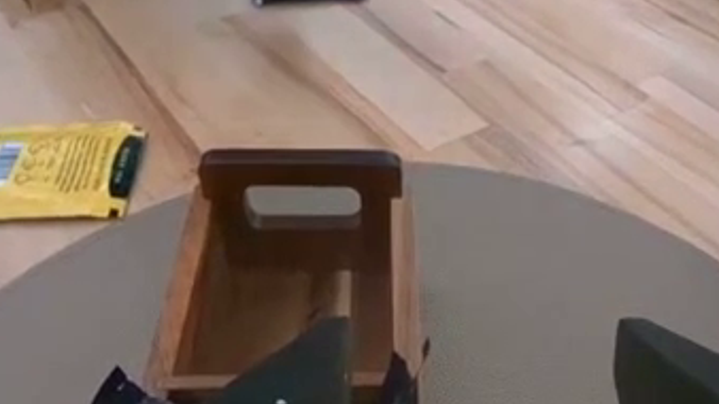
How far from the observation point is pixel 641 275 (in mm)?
285

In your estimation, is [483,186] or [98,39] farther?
[98,39]

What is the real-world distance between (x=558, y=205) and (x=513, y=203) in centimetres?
2.1

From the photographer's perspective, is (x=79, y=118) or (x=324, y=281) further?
(x=79, y=118)

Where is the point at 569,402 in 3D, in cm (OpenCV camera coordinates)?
(7.6, 7.3, 24.1)

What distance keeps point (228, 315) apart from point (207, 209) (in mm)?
40

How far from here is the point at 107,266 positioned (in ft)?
0.957

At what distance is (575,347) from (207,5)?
32.1 cm

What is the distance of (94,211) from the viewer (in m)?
0.313

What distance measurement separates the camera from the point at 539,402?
0.242 meters

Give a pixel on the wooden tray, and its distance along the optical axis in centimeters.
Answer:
(283,288), 27.0 centimeters

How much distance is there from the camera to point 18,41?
1.387 ft

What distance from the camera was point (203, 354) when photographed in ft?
0.743

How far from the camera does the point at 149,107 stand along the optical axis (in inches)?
14.75

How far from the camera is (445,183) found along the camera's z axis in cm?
32.8

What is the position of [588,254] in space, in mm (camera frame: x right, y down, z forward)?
(101, 23, 295)

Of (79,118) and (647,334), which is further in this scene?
(79,118)

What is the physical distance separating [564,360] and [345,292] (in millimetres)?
88
